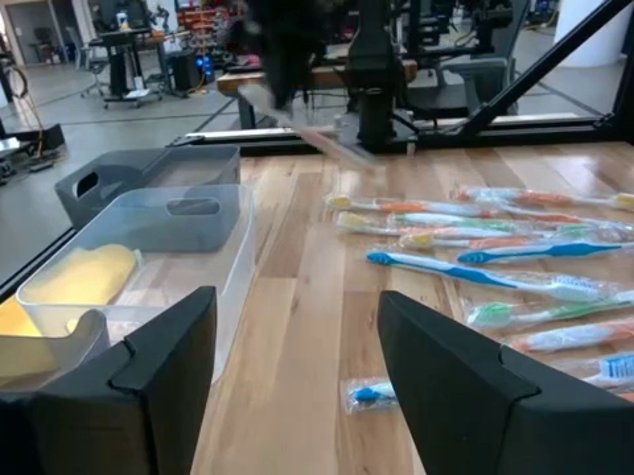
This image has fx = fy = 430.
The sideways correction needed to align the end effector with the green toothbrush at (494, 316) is 164 mm to the right.
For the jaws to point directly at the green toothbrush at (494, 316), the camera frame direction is down.
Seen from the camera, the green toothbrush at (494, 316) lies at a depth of 319 mm.
